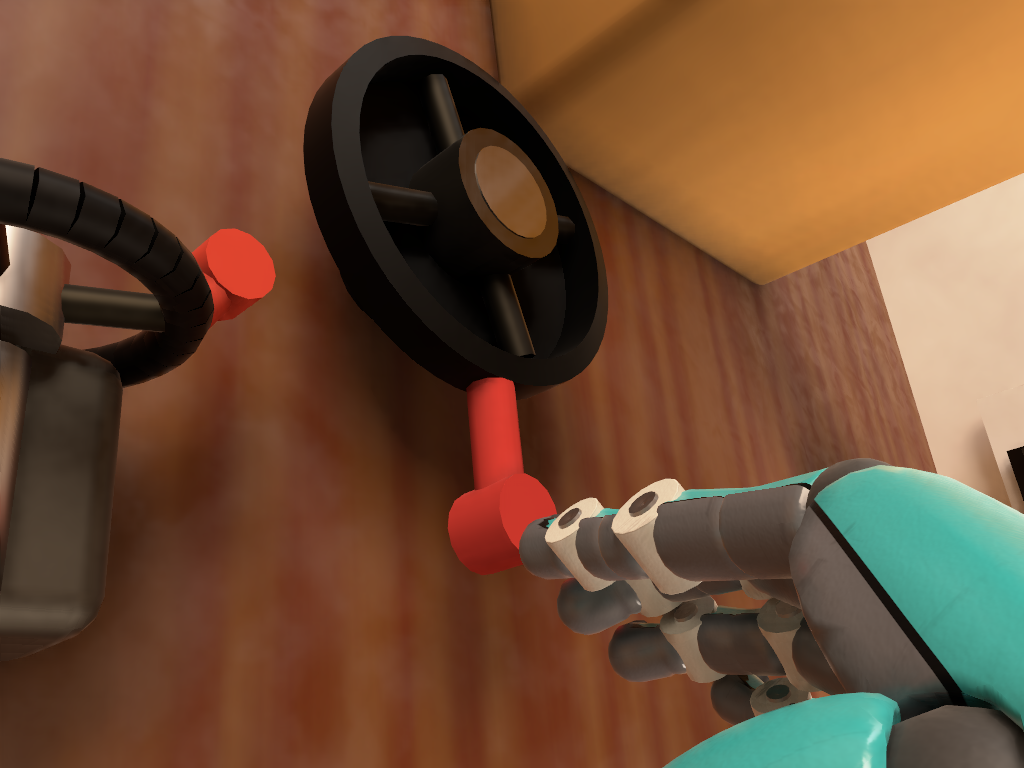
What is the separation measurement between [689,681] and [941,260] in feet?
9.84

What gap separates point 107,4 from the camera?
408 mm

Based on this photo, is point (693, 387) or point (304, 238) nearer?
point (304, 238)

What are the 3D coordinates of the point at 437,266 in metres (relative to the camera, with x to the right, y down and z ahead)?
(-0.035, -0.055, 0.419)

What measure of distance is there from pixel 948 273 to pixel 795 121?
9.194 ft

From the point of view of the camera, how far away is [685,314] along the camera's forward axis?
0.73 meters

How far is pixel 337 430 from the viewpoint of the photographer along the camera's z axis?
0.42 metres

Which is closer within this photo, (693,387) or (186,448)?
(186,448)

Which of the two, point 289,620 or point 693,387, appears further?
point 693,387

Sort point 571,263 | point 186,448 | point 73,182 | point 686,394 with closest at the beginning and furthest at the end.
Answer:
point 73,182 < point 186,448 < point 571,263 < point 686,394

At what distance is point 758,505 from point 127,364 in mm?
257

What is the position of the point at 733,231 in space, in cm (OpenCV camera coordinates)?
(19.1, -13.1, 77.1)

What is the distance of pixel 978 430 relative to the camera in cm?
292.0

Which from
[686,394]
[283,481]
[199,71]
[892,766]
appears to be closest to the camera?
[892,766]

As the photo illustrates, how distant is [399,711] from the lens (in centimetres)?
38.8

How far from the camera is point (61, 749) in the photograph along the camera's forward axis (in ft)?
0.94

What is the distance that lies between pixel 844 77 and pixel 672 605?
1.857 ft

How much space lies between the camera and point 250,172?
0.44m

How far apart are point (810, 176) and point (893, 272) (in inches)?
110.28

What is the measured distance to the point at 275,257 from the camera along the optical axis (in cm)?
42.8

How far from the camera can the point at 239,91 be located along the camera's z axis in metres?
0.45

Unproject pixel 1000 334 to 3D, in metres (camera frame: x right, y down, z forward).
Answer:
(1.607, -0.163, 2.944)

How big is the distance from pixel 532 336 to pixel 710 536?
359 millimetres
